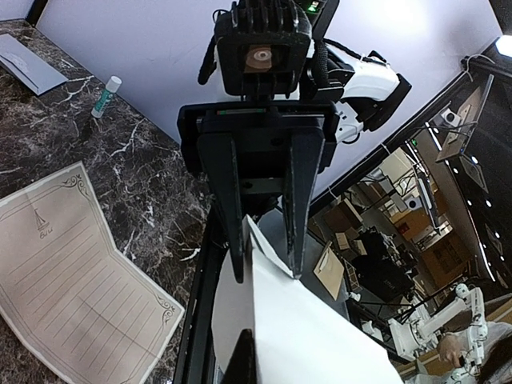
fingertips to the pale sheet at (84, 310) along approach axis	11.3 cm.
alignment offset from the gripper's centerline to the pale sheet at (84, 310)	18.9 cm to the left, then 13.6 cm down.
